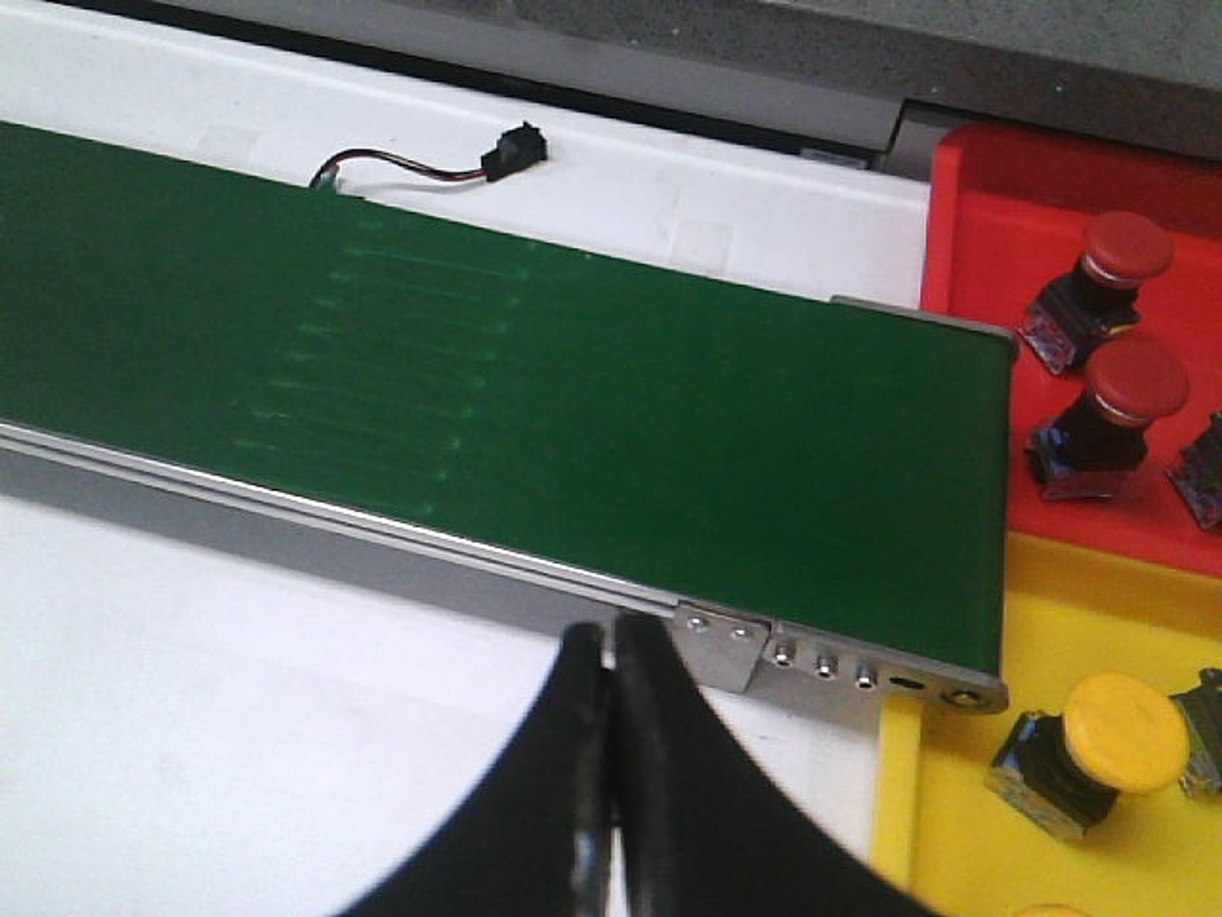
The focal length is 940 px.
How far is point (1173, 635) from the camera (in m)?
0.39
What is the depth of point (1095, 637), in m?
0.39
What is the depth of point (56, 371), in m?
0.37
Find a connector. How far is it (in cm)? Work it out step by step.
Position in the image: (520, 148)
Endpoints: (482, 165), (543, 137)
Size in pixels = sqrt((543 - 482)^2 + (165 - 137)^2) = 67 px
Real size: about 3.9 cm
Depth = focal length * real size / size in pixels = 940 * 3.9 / 67 = 54.7 cm
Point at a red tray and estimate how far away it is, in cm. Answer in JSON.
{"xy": [1020, 191], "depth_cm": 52.9}
